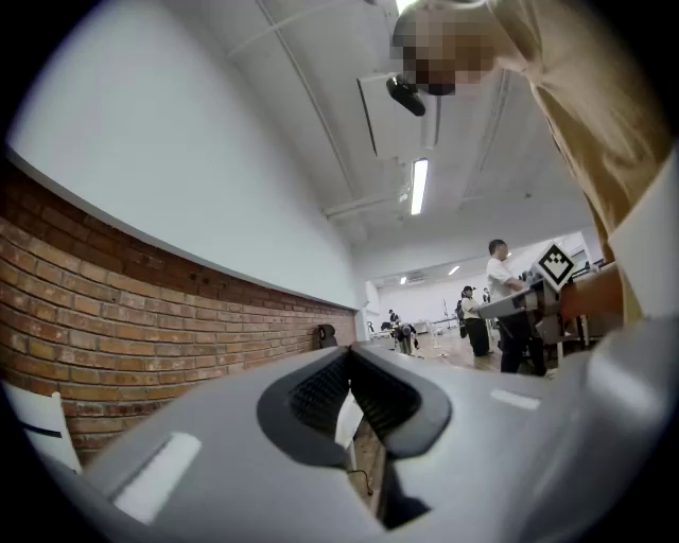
nearer to lens (the surface at (393, 155) / the surface at (265, 214)) = The surface at (265, 214).
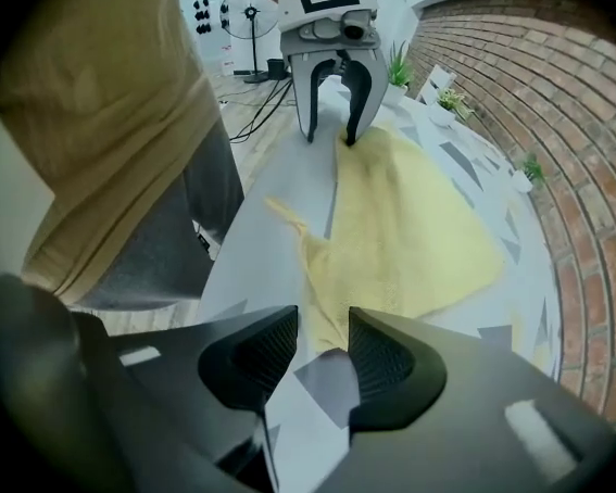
nearer to lens (the surface at (243, 140) / the surface at (409, 199)) = The surface at (409, 199).
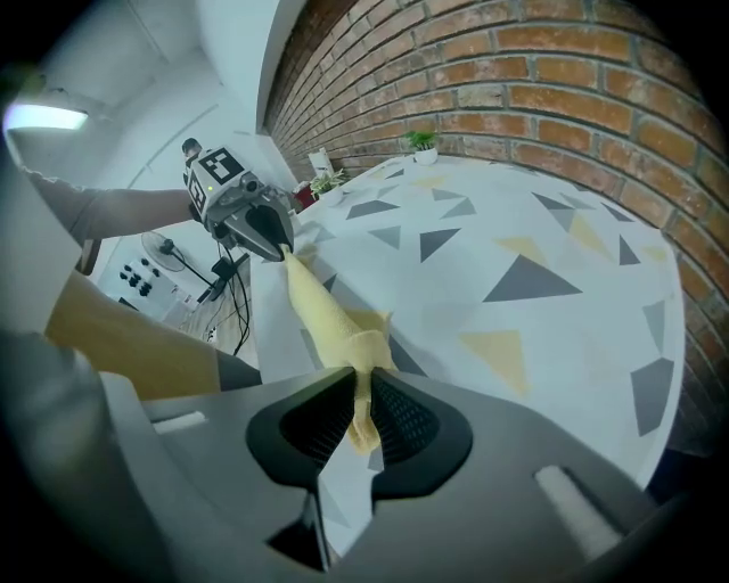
nearer to lens (the surface at (494, 367) / the surface at (423, 286)) = The surface at (494, 367).
